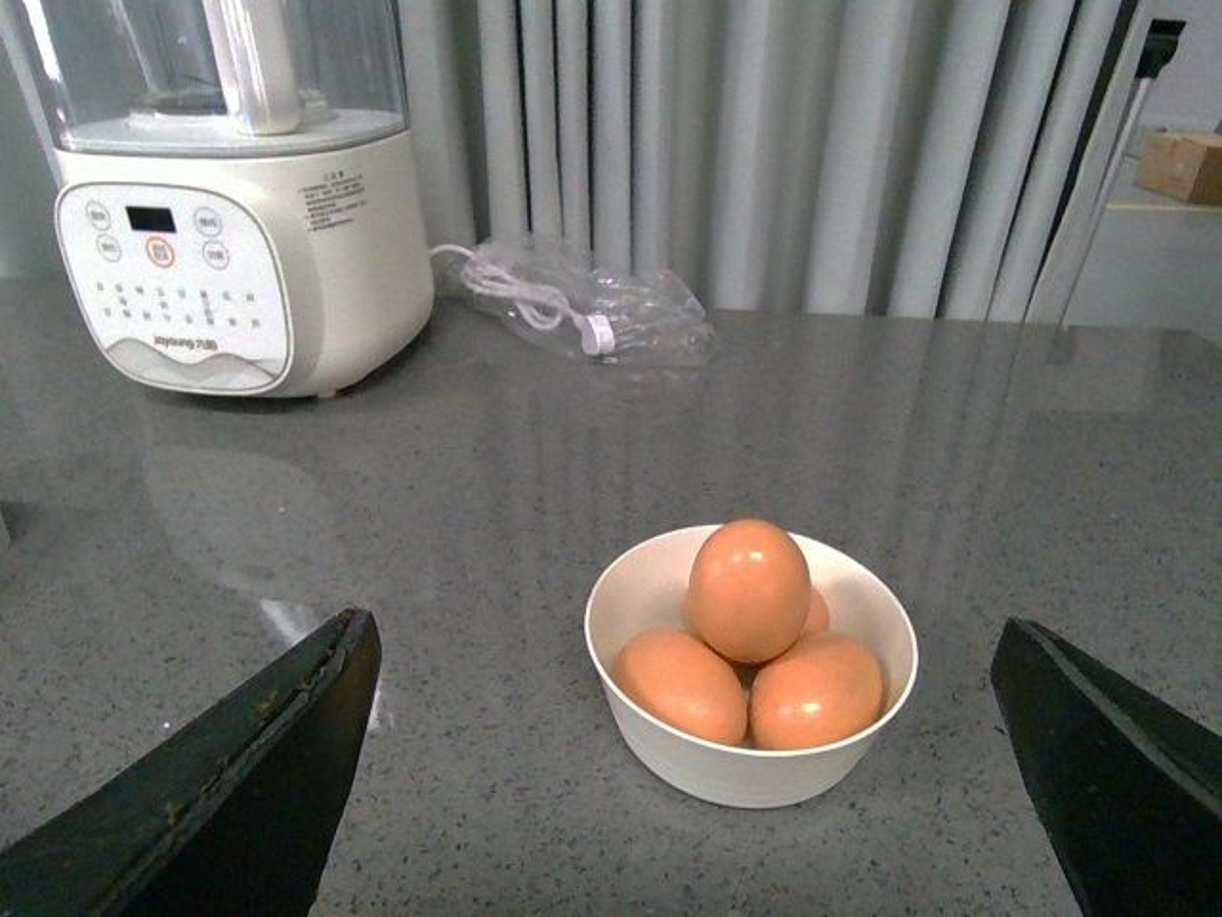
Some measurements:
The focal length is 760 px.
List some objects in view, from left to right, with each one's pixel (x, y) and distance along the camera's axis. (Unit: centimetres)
1. white kitchen appliance: [239, 213], 42.8 cm
2. white power cable: [543, 308], 63.7 cm
3. clear plastic bag: [547, 295], 64.9 cm
4. white bowl: [646, 587], 30.7 cm
5. brown egg: [671, 675], 25.8 cm
6. brown egg: [747, 597], 25.1 cm
7. brown egg: [818, 619], 29.4 cm
8. brown egg: [827, 688], 25.0 cm

